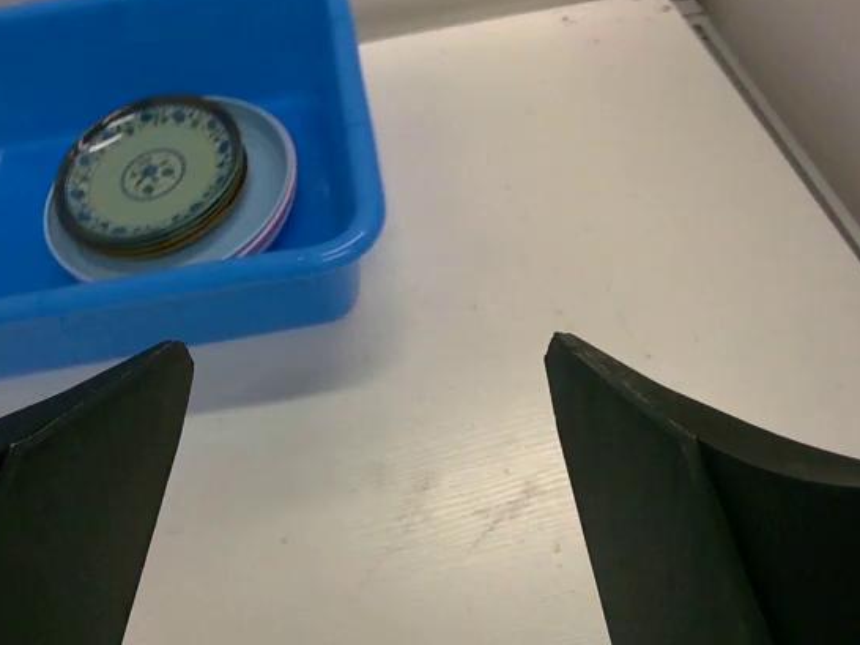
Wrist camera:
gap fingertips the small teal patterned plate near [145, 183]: 39.6 centimeters
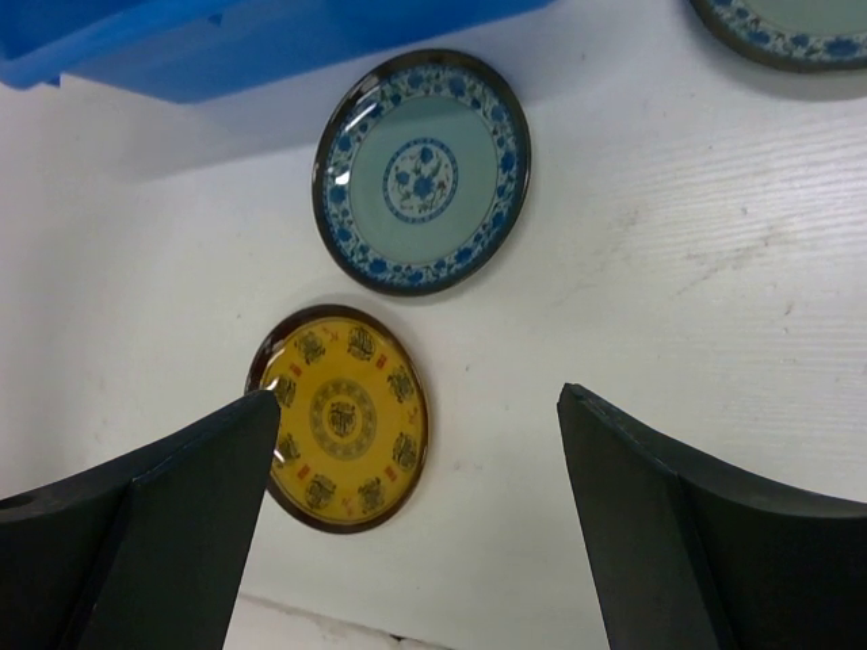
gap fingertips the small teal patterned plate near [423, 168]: 21.8 centimeters
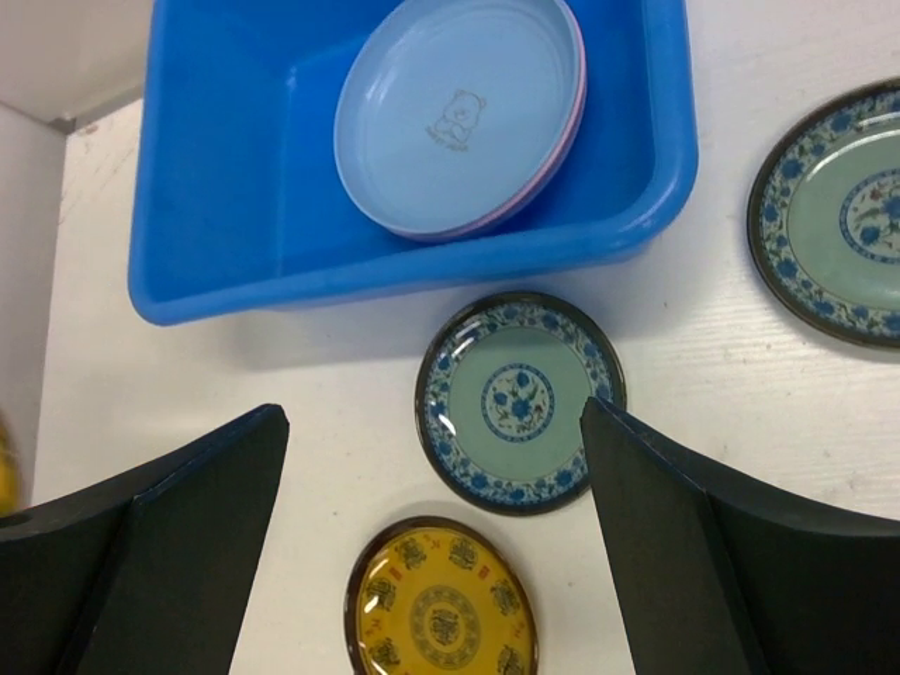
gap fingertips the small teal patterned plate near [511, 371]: 23.9 centimeters
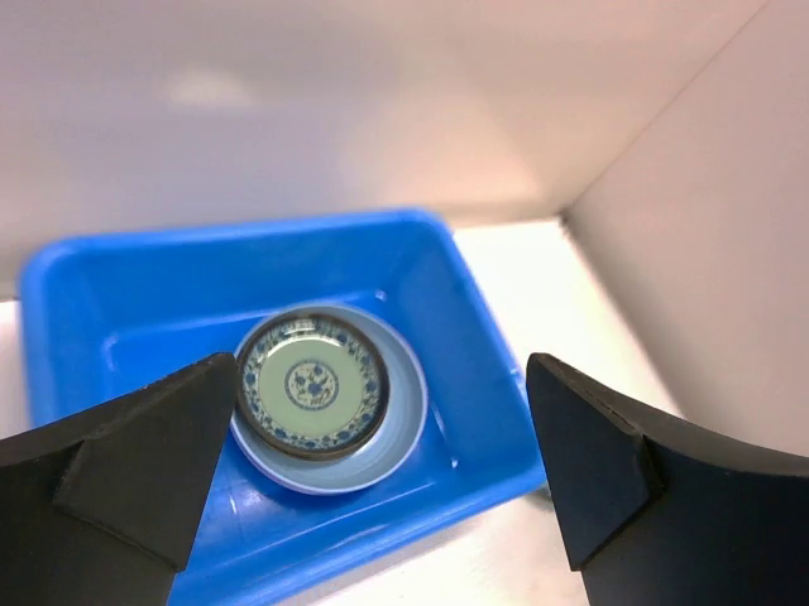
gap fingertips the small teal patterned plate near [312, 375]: 35.6 centimeters
